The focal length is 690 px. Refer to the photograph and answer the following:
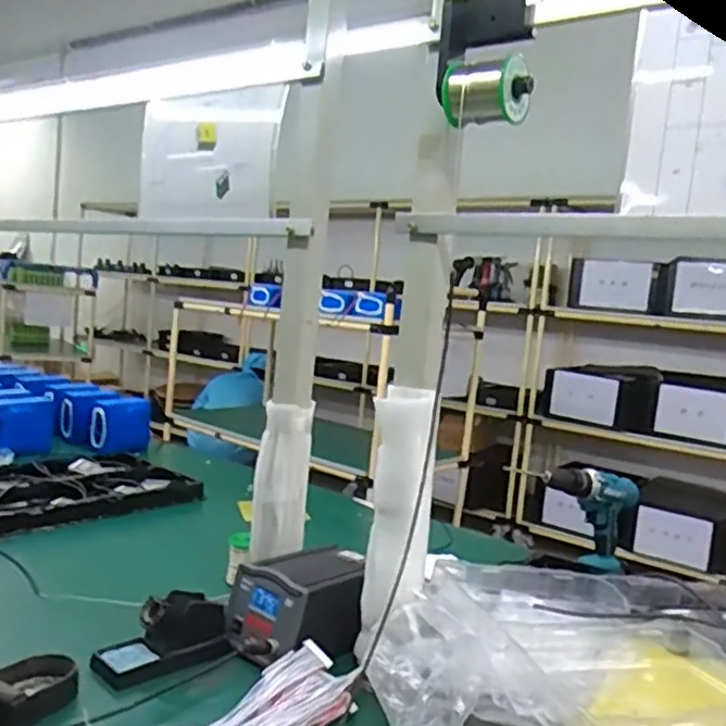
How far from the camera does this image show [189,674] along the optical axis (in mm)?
789

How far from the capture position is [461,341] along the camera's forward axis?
93.45 inches

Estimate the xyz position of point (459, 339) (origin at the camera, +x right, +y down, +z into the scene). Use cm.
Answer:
(33.1, -8.0, 236.8)

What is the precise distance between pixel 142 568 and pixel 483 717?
889 millimetres

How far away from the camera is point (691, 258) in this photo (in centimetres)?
261.5

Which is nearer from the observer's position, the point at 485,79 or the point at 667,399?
the point at 485,79

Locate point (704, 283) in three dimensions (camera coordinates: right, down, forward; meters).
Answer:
(1.305, -0.305, 2.630)

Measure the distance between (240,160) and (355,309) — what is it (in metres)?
1.158

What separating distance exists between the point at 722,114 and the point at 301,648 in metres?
0.707

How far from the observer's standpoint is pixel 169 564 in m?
1.368

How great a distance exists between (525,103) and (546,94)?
0.171 feet

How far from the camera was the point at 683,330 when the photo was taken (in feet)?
8.912

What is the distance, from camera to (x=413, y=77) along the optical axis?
1.097 meters

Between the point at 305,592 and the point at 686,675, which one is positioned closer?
the point at 686,675

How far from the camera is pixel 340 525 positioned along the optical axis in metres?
1.423

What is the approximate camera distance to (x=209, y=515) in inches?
57.02

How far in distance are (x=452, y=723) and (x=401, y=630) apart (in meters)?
0.101

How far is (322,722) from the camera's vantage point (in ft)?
2.342

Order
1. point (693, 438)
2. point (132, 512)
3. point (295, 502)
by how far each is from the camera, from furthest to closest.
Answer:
point (693, 438), point (132, 512), point (295, 502)

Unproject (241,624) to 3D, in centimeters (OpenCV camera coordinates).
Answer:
(-15.2, 32.8, 86.5)

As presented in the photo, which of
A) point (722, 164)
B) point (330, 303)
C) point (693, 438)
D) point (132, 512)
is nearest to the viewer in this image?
point (722, 164)

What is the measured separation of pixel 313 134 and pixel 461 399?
1580 mm

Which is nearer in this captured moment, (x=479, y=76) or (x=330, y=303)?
(x=479, y=76)
